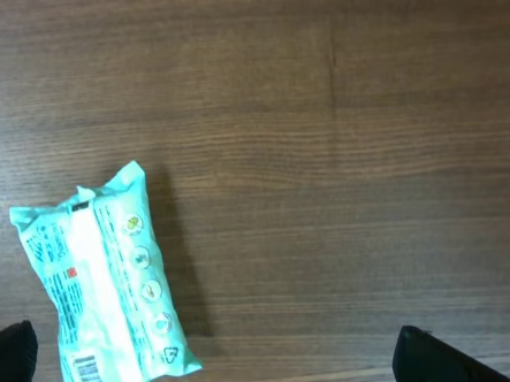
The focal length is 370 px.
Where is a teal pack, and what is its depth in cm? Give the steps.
Location: (86, 237)
Edges: (53, 303), (162, 269)
Span in the image = √((162 - 53)² + (303 - 269)²) = 114 px
Actual span ≈ 6.4 cm
Depth = focal length · actual span / span in the image = 370 · 6.4 / 114 = 20.8 cm
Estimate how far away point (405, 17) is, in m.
0.23
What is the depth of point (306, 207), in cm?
23.3
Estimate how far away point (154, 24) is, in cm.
23.3
